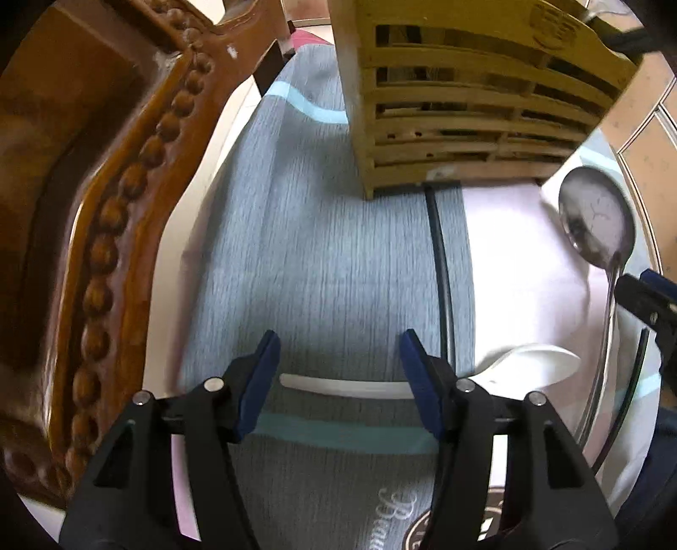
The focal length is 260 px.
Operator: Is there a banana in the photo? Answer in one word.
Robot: No
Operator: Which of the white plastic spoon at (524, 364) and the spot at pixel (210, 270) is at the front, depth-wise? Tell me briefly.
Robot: the white plastic spoon at (524, 364)
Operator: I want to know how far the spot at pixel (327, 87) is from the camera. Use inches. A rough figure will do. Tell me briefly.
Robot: 7 inches, roughly.
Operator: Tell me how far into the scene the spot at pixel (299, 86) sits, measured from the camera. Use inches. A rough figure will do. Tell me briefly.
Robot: 7 inches from the camera.
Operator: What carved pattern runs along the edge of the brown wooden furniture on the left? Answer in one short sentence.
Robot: A row of rounded, bead-like bumps runs along its edge.
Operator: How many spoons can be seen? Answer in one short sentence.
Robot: There are two spoons.
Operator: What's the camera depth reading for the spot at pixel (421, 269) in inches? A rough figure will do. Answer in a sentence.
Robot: The spot at pixel (421, 269) sits about 6 inches away.
